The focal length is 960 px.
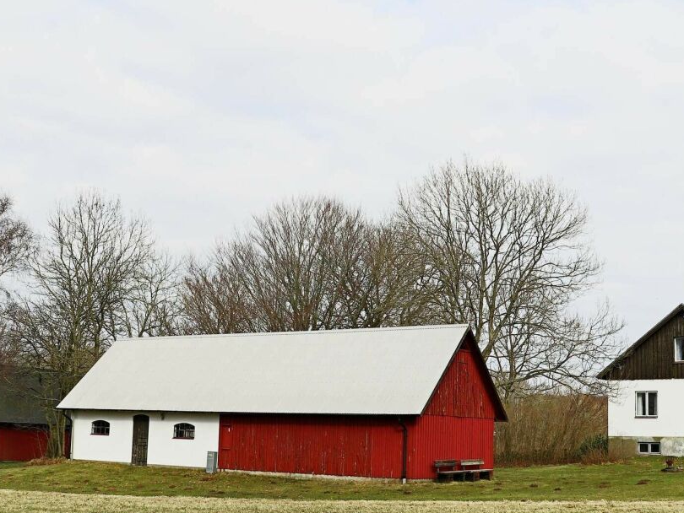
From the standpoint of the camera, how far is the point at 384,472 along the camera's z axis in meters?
35.3

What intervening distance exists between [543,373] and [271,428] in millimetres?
14136

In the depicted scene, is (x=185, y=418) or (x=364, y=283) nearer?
(x=185, y=418)

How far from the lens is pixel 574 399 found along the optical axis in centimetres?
4929

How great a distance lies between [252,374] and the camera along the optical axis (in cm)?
4110

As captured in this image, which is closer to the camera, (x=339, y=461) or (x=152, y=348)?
(x=339, y=461)

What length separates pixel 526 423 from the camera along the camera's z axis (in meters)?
49.0

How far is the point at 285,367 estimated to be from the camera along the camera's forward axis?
4072 centimetres

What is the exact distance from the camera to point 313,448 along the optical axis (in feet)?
122

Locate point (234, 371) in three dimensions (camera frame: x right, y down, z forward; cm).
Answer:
(-467, 501, 4190)

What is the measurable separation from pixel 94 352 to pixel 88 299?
118 inches

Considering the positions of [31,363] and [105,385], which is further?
[31,363]

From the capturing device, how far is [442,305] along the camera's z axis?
49452mm

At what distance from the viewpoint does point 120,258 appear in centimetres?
5651

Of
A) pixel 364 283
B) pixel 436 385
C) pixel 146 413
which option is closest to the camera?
pixel 436 385

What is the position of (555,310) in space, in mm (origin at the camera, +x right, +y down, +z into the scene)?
(10182, 2605, 45676)

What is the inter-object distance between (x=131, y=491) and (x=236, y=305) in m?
27.0

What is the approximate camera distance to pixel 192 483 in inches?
1399

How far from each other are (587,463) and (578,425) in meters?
5.13

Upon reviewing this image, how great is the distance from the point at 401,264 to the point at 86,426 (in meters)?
18.5

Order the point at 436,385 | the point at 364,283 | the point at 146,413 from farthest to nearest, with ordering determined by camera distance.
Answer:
the point at 364,283
the point at 146,413
the point at 436,385

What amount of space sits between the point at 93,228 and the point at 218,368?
59.0 ft

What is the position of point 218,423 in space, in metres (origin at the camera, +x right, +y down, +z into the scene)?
(-5.12, 6.96, 40.01)
